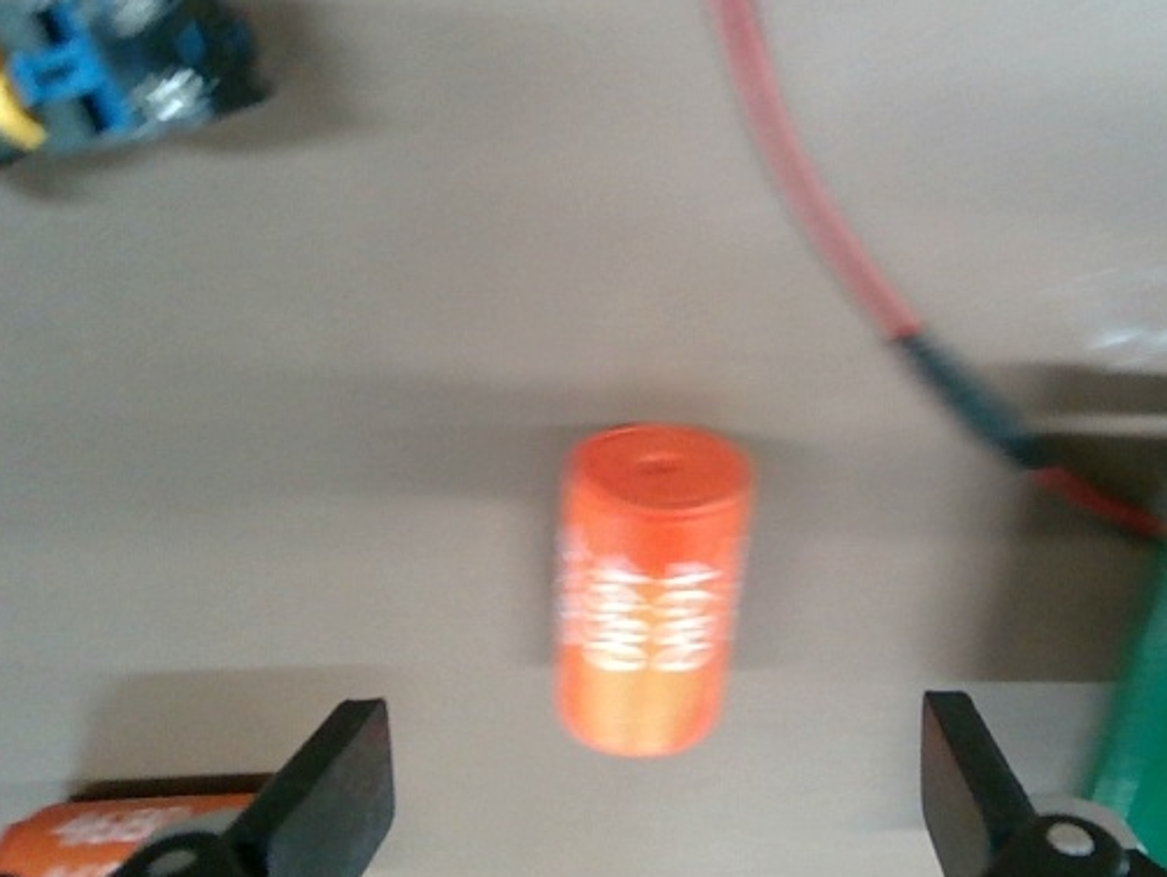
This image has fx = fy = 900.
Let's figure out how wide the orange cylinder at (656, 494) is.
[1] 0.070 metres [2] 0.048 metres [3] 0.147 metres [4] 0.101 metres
[2] 0.048 metres
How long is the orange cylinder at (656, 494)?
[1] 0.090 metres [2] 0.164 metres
[1] 0.090 metres
